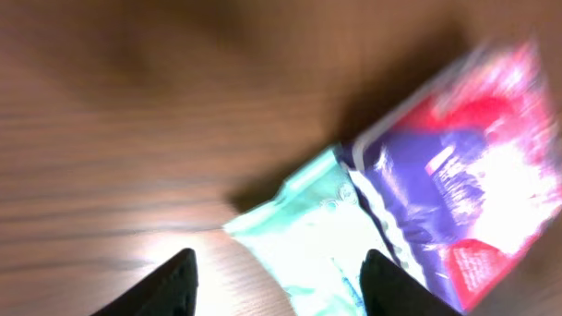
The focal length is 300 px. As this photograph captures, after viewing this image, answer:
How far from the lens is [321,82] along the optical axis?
0.211 m

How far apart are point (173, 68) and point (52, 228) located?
0.370 feet

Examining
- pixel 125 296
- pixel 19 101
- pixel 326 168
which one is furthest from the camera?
pixel 326 168

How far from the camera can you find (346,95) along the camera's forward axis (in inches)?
8.63

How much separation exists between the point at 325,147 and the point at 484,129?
4.04 inches

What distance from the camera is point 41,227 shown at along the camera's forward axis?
162mm

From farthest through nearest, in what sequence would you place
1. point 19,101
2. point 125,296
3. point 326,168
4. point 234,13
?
point 326,168, point 234,13, point 19,101, point 125,296

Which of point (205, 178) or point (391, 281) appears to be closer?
point (391, 281)

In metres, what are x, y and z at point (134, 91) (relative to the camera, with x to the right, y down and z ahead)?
(-0.084, -0.038, 0.170)

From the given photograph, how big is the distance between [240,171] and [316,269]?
0.082m

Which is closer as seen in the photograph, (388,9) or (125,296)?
(125,296)

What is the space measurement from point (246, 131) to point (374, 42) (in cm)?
11.7

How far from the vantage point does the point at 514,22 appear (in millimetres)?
271

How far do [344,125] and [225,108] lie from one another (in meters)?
0.088

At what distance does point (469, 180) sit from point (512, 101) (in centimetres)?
6.7

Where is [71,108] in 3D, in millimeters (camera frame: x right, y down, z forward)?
(-114, -27, 160)

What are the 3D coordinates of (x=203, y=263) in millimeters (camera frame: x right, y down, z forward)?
(-52, 70, 198)

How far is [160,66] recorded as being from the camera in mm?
173

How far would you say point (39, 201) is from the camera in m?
0.160

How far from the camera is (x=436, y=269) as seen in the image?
19.6 centimetres

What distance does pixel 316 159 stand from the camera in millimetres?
214

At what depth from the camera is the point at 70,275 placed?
170 millimetres

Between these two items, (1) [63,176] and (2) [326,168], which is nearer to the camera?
(1) [63,176]
